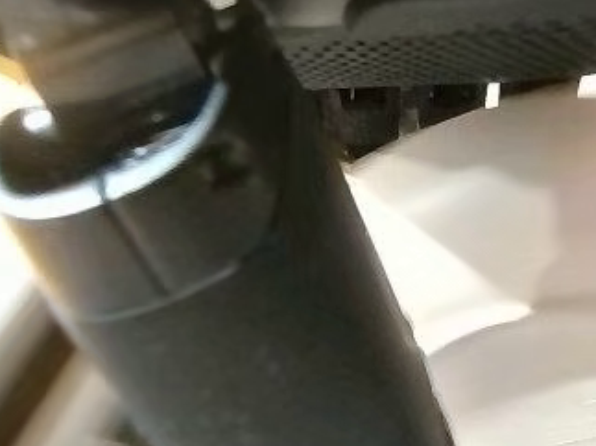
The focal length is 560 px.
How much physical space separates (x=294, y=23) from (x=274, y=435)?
0.148 feet

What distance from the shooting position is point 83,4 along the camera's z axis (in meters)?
0.052

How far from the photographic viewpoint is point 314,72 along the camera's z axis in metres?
0.089

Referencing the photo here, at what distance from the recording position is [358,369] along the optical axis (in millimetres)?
62

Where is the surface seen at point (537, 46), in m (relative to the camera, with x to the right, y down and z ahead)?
(0.033, -0.024, 0.075)

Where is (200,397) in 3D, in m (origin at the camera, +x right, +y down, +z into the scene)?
(-0.010, 0.019, 0.060)

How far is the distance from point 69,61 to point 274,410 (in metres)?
0.039

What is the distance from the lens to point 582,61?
0.077m

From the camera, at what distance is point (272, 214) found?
52 millimetres

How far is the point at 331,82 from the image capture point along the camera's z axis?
0.090m

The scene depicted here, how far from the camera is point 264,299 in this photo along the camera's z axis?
0.055 meters

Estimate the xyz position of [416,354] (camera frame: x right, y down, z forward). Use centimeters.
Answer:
(1.6, 1.8, 7.3)

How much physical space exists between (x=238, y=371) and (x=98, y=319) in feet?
0.046

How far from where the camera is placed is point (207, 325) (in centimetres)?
5.5

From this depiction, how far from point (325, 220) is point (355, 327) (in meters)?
0.013

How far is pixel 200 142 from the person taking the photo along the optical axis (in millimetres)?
49
